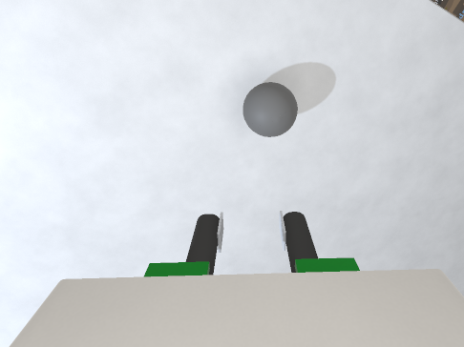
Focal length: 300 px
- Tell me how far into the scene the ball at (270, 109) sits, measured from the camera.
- Approximately 32.7cm
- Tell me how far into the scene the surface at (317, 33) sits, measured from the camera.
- Approximately 36.8cm
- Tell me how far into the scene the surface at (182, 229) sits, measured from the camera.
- Approximately 44.9cm
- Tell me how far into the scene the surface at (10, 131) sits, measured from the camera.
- Approximately 33.1cm
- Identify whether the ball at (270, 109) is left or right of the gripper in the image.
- Right
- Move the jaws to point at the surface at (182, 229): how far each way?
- Left by 10.2cm, down by 19.5cm
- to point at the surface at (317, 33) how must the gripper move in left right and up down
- Right by 8.6cm, up by 8.5cm
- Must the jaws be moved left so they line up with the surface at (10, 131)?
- Yes
